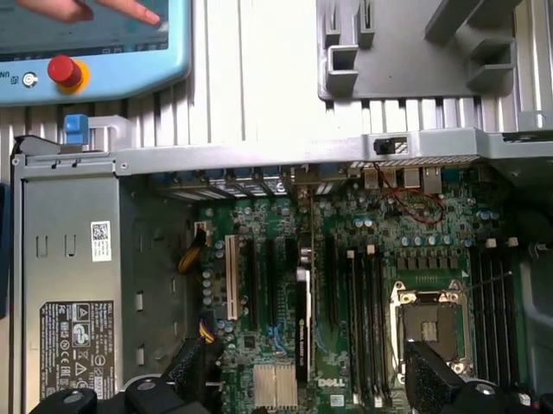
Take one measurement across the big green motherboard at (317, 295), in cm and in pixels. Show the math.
True span ≈ 31.8 cm
Edge pixels: (203, 304), (517, 282)
Span in the image = √((517 - 203)² + (304 - 282)²) = 315 px
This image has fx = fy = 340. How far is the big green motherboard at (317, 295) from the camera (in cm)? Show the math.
Depth = focal length · true span / span in the image = 340 · 31.8 / 315 = 34.3 cm
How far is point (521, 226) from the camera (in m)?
0.327
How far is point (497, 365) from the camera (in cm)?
33.1
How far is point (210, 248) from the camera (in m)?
0.361
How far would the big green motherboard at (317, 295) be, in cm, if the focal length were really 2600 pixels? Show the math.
Depth = focal length · true span / span in the image = 2600 · 31.8 / 315 = 262.5 cm
